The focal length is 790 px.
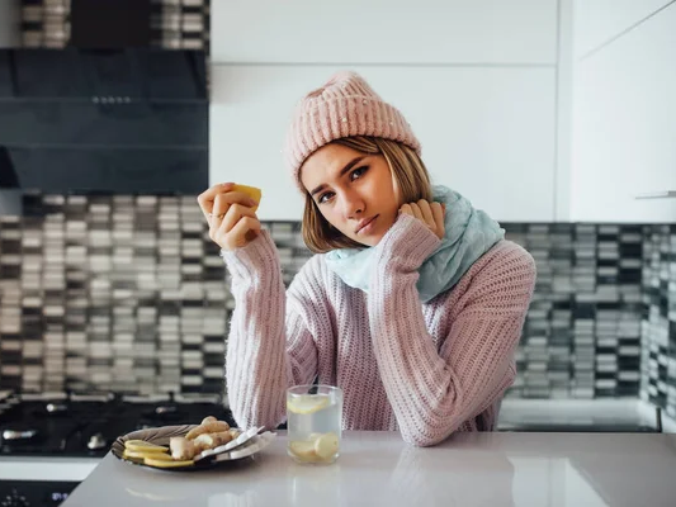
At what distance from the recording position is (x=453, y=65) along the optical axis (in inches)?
79.1

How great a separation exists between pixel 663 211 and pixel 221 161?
1074 millimetres

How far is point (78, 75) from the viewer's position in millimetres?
2043

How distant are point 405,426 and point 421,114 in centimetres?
102

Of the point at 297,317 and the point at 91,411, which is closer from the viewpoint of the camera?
the point at 297,317

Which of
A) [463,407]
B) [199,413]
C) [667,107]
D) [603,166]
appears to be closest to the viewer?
[463,407]

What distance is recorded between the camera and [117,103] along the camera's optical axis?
2110mm

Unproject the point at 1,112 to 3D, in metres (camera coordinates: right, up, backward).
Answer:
(-0.89, 0.38, -2.11)

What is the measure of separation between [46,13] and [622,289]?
6.67 ft

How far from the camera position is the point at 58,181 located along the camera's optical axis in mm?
2314

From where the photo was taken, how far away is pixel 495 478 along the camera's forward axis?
1.07m

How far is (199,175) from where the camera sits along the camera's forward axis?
2.25 m

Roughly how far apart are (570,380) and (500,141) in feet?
3.18

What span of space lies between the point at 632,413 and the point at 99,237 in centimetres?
180

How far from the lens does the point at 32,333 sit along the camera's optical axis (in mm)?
2595

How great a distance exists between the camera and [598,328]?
2.58 meters

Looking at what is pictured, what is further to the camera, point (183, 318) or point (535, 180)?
point (183, 318)

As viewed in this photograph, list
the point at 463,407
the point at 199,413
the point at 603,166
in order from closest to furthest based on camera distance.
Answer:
the point at 463,407 → the point at 603,166 → the point at 199,413

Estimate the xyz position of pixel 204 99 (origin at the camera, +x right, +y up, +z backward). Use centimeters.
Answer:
(-34, 39, -203)

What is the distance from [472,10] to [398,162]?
2.75 feet

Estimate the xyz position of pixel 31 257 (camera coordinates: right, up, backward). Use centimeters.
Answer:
(-100, -1, -258)

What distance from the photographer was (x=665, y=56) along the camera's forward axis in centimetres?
147

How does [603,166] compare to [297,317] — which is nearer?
[297,317]
